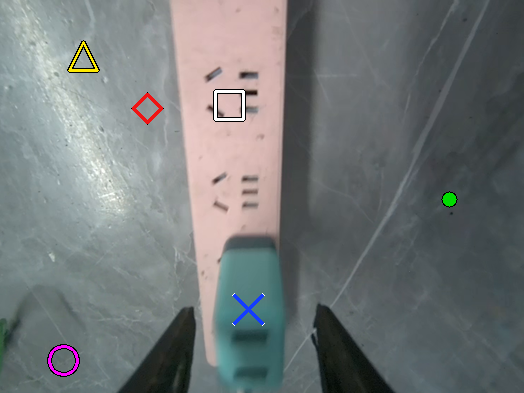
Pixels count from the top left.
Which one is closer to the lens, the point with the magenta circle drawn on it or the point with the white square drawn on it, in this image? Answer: the point with the white square drawn on it
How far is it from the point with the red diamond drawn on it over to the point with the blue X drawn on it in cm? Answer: about 10.4 centimeters
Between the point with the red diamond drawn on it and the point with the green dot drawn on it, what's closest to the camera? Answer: the point with the red diamond drawn on it
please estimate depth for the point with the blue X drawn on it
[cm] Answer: about 9.6 centimeters
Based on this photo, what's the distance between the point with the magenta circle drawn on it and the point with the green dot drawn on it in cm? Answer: about 29.8 centimeters
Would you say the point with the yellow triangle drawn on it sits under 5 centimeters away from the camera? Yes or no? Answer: no
